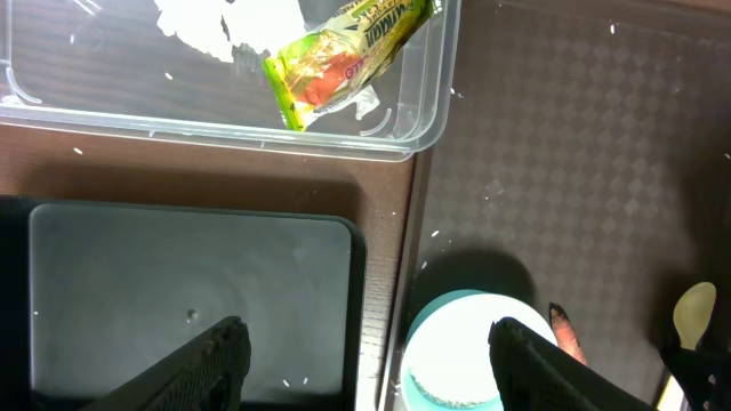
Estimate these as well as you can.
When point column 282, row 98 and point column 478, row 42 are compared by distance to the camera, the closer is point column 282, row 98.
Point column 682, row 190 is more remote from the camera than point column 264, row 27 by fifty-two millimetres.
From the lens, point column 129, row 235 is about two hundred eighty-nine millimetres away.
Point column 129, row 349 lies at roughly two hundred ninety-eight millimetres from the camera.
Point column 432, row 359 sits three hundred seventeen millimetres from the camera.
